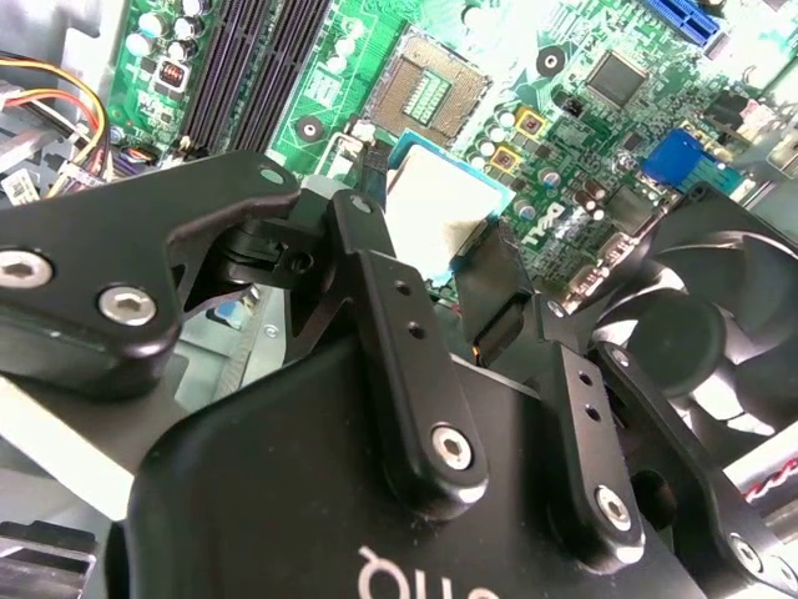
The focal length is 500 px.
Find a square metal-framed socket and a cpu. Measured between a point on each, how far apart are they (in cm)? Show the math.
Square metal-framed socket: pixel (430, 94), depth ≈ 20.7 cm
Cpu: pixel (430, 206), depth ≈ 14.9 cm
Offset in the image plane ≈ 5.8 cm
Depth offset = 20.7 - 14.9 = 5.8 cm
Distance = sqrt(offset in the image plane^2 + depth offset^2) = sqrt(5.8^2 + 5.8^2) = 8.2 cm
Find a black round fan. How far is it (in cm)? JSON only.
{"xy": [673, 337], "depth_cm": 16.6}
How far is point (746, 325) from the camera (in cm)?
15.2
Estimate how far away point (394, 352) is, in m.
0.075
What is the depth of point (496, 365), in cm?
12.2
